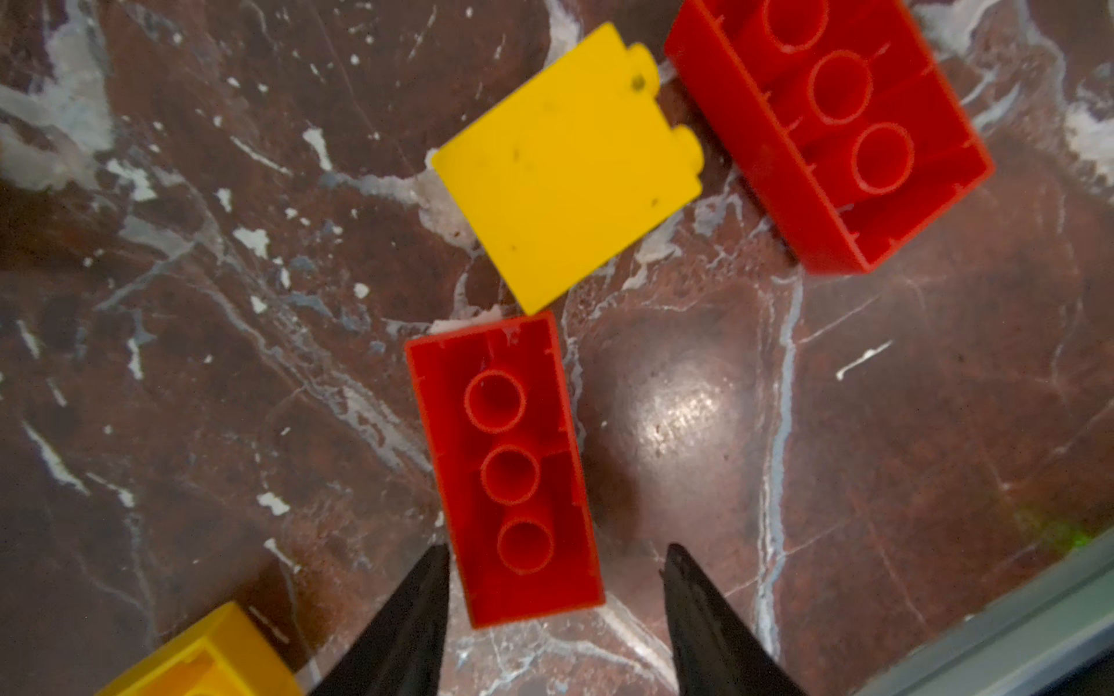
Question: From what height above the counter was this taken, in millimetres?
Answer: It's 104 millimeters up.

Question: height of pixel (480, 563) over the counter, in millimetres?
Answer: It's 19 millimeters up.

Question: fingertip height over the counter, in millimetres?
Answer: The drop is 17 millimeters.

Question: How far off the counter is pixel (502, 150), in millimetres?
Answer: Its height is 31 millimeters.

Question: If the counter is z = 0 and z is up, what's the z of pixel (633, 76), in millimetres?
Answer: It's 31 millimeters up.

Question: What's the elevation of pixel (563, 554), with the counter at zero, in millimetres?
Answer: Its height is 21 millimeters.

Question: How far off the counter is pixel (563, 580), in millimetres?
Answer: Its height is 22 millimeters.

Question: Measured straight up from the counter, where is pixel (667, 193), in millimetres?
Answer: Its height is 31 millimeters.

